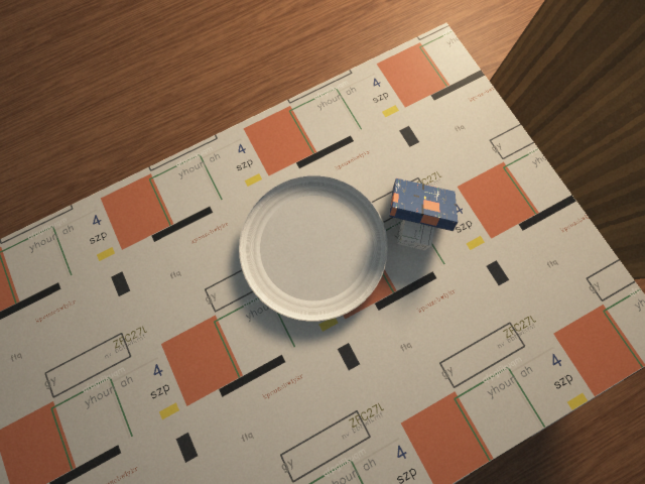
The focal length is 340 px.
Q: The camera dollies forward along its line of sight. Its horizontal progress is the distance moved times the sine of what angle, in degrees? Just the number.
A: 12
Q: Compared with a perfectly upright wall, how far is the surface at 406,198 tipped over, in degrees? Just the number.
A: 57
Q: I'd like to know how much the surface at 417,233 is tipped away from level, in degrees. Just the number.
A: 0
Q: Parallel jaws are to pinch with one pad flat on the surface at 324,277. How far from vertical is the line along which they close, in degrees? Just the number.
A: 0
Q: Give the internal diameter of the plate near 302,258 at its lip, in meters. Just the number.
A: 0.215
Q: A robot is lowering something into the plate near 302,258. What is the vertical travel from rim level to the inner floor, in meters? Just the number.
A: 0.013
